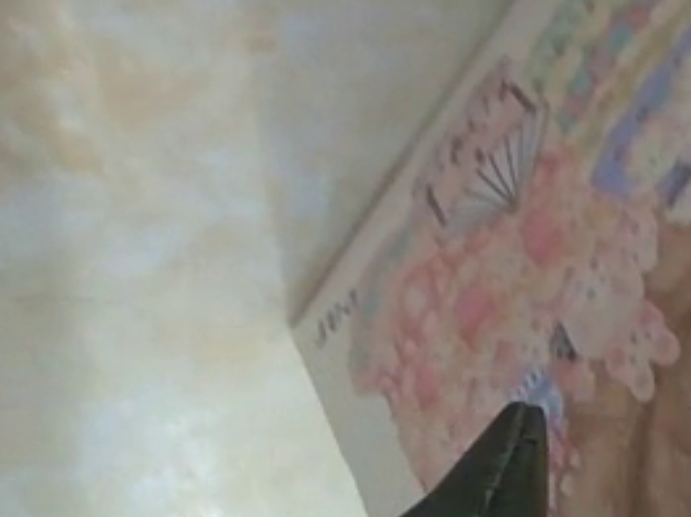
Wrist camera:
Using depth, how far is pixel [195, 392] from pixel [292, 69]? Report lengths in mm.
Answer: around 87mm
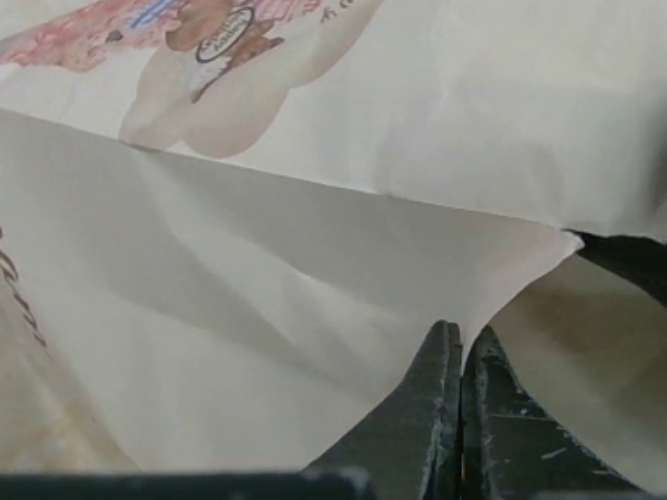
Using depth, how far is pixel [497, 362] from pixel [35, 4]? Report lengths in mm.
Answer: around 391mm
